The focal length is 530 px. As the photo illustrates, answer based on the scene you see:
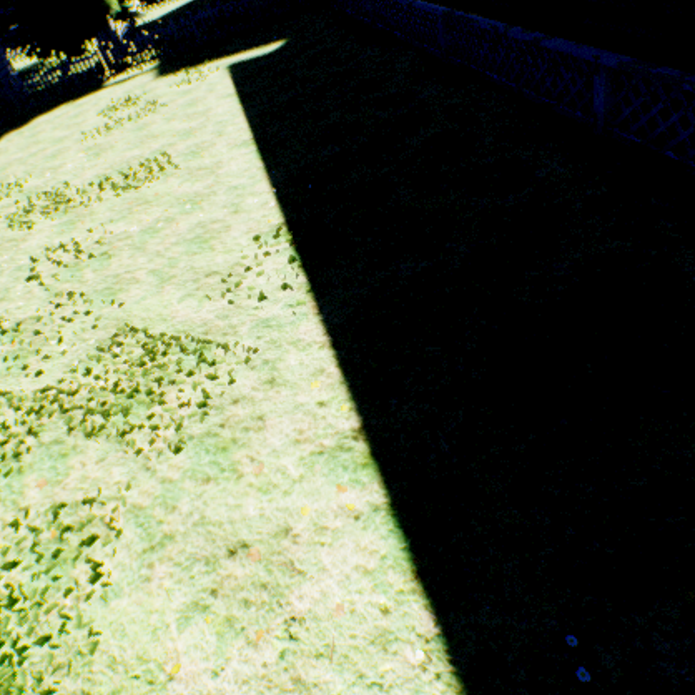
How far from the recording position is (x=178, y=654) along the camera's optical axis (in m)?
3.62

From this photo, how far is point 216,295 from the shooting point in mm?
6611

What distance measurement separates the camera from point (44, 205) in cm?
1064

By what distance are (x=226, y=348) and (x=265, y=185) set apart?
13.2ft

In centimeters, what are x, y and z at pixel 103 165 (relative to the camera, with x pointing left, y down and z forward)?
(576, -432, 1182)

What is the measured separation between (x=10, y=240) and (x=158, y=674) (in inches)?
368

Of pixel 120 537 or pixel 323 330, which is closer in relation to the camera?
pixel 120 537

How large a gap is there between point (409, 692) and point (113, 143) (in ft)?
44.9

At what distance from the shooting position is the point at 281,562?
3906 millimetres

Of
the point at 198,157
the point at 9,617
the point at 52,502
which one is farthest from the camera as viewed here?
the point at 198,157

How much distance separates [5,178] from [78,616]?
530 inches

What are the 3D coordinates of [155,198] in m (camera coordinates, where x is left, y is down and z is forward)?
(3.60, -2.80, 9.48)

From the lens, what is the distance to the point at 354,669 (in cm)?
335

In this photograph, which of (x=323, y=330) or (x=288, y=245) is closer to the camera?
(x=323, y=330)

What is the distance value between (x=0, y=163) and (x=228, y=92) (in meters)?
7.29

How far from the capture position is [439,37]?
10.5 m

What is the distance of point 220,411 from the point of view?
5128 millimetres

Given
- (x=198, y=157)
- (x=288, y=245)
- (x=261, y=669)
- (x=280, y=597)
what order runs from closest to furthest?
1. (x=261, y=669)
2. (x=280, y=597)
3. (x=288, y=245)
4. (x=198, y=157)

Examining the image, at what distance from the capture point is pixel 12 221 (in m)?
10.6

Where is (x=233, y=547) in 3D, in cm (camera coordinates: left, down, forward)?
(87, 149, 408)

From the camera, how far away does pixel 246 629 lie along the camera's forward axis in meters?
3.64

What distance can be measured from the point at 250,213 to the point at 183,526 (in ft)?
16.8

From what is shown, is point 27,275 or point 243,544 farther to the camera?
point 27,275
